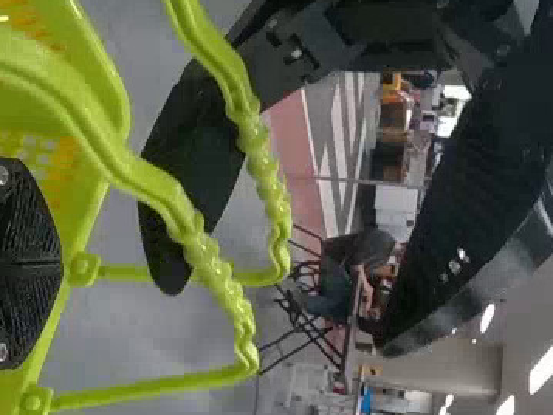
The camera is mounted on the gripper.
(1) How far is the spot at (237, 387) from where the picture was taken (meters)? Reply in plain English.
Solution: The spot at (237, 387) lies at roughly 4.253 meters from the camera.
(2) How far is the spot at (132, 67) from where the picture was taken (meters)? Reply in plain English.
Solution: The spot at (132, 67) lies at roughly 2.462 meters from the camera.
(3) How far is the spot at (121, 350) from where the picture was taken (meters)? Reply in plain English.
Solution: The spot at (121, 350) lies at roughly 2.467 meters from the camera.
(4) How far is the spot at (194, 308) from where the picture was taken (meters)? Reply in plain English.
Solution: The spot at (194, 308) lies at roughly 3.274 meters from the camera.
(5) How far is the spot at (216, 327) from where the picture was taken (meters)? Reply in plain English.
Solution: The spot at (216, 327) lies at roughly 3.668 meters from the camera.
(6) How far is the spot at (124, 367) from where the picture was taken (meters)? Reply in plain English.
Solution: The spot at (124, 367) lies at roughly 2.507 meters from the camera.
